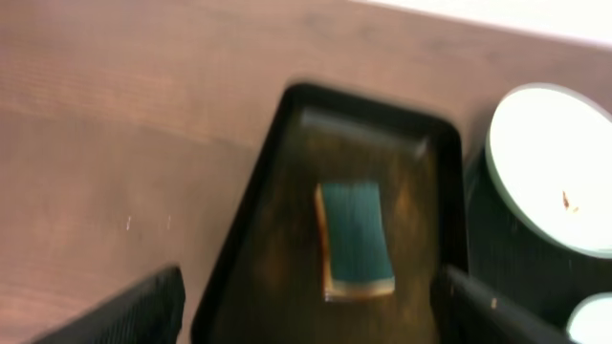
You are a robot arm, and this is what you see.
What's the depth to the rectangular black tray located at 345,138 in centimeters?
34.4 centimetres

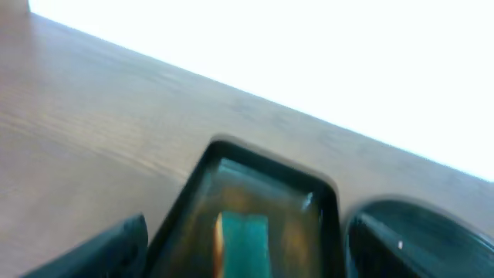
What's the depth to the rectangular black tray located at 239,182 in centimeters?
34.8 centimetres

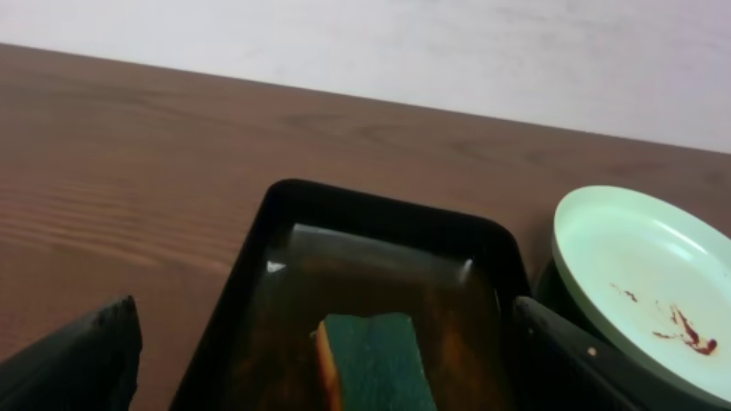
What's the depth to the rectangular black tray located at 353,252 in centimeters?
35.4 centimetres

